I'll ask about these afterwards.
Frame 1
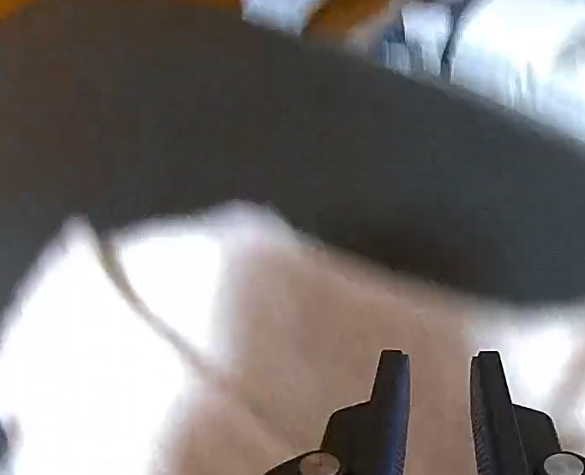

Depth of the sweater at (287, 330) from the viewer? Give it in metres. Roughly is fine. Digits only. 0.18
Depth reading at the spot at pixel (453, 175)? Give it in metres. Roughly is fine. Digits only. 0.21
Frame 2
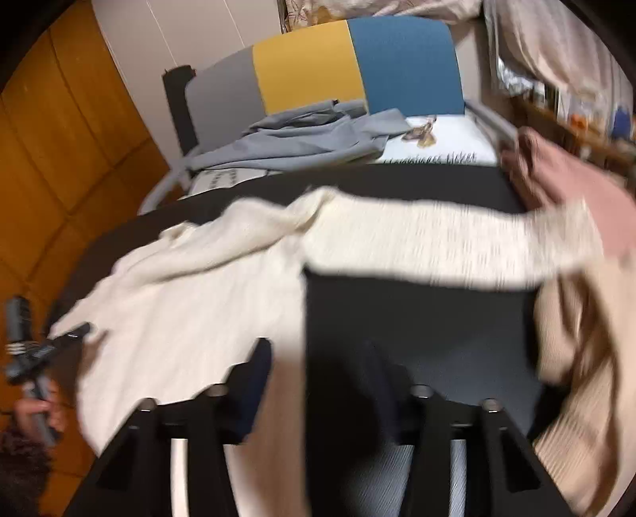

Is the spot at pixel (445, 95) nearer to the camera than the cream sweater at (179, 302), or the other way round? cream sweater at (179, 302)
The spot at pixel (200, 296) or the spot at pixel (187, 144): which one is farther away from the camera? spot at pixel (187, 144)
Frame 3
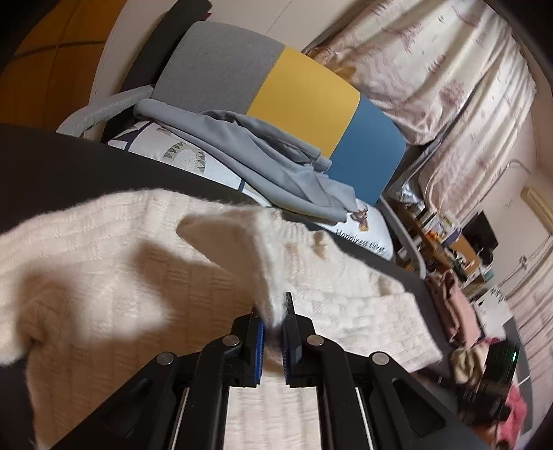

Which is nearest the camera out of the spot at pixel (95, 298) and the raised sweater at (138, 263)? spot at pixel (95, 298)
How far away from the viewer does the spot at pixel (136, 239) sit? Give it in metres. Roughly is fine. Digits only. 0.15
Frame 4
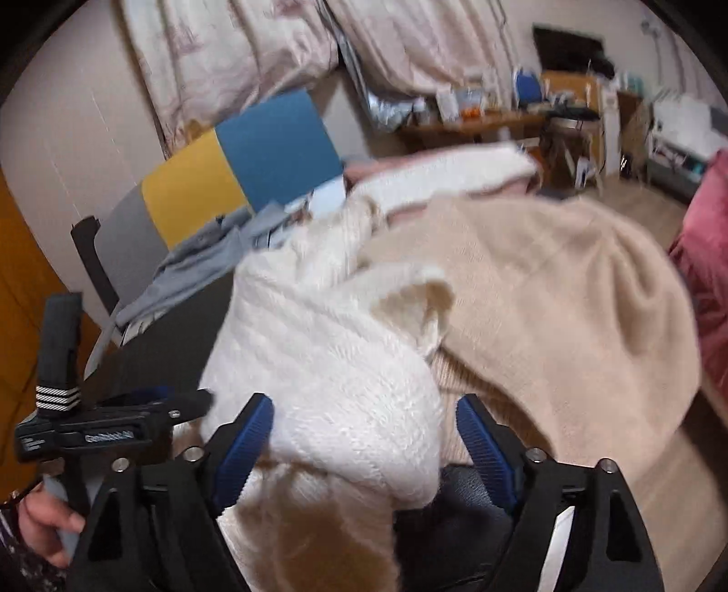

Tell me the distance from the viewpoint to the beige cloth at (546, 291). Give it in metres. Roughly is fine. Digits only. 0.16
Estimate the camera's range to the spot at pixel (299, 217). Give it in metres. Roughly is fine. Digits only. 0.80
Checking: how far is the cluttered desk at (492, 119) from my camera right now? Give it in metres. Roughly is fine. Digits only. 0.83
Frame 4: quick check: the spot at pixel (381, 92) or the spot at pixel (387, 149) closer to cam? spot at pixel (381, 92)
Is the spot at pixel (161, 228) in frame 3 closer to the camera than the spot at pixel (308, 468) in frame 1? Nope.
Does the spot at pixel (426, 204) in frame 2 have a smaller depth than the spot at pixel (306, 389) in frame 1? Nope.
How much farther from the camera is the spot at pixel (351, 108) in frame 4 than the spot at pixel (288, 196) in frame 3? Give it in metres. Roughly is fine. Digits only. 0.47
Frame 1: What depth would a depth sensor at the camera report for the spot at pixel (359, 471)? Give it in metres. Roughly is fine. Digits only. 0.08
